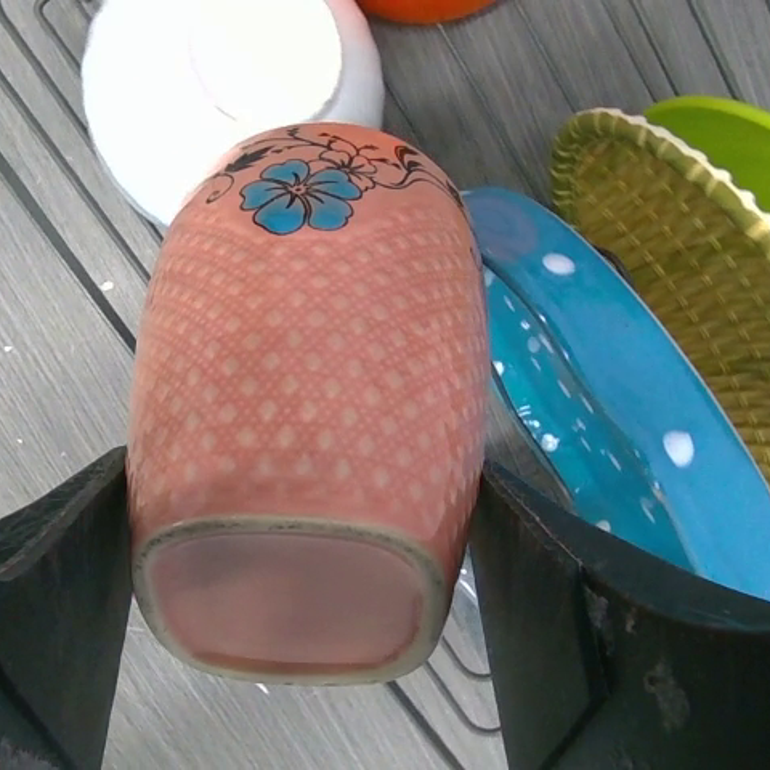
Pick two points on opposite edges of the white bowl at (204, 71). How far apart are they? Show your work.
Physical size ≈ 10.6 cm
Edges: (85, 113), (380, 113)
Apparent size = 380 − 85 = 295 px
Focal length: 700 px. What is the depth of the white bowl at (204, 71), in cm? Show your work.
Distance from the camera = focal length × physical size / apparent size = 700 × 10.6 / 295 = 25.2 cm
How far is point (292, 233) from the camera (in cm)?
12.7
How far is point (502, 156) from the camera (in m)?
0.321
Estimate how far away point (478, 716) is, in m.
0.406
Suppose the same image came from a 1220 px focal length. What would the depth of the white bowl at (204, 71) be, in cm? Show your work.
Distance from the camera = focal length × physical size / apparent size = 1220 × 10.6 / 295 = 43.8 cm
